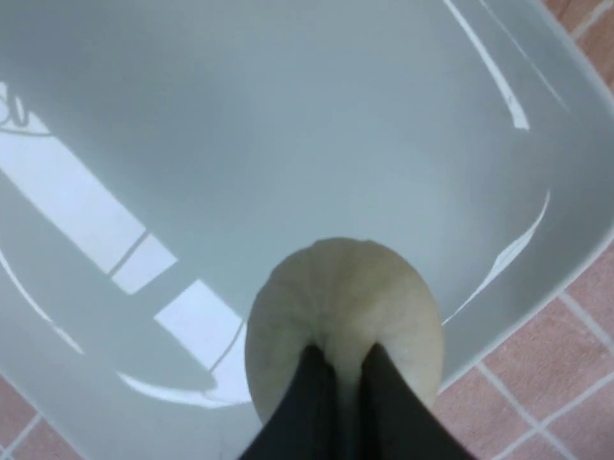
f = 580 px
Which is the more distant of point <295, 361> and point <290, 207>?
a: point <295, 361> b: point <290, 207>
b
Depth estimate for point <243, 336>, please.
a: 9.5 inches b: 19.2 inches c: 78.8 inches d: 38.9 inches
a
farther from camera: point <450, 146> than point <41, 388>?
a: No b: Yes
a
